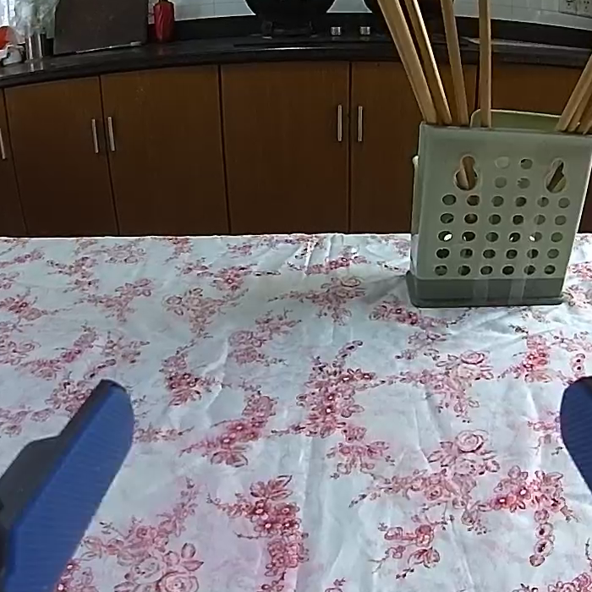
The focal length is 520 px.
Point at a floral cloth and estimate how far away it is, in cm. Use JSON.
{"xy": [349, 550], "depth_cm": 20.5}
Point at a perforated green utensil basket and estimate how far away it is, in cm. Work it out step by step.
Position in the image: (495, 238)
Edge pixels: (496, 304), (509, 111)
Apparent size = sqrt((509 - 496)^2 + (304 - 111)^2) = 193 px
Real size ≈ 15.5 cm
Distance = focal length * real size / apparent size = 520 * 15.5 / 193 = 41.8 cm
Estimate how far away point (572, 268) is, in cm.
46.3
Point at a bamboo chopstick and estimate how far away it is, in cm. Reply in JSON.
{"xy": [589, 78], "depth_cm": 32.0}
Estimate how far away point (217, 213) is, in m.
1.598
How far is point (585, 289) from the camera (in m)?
0.430
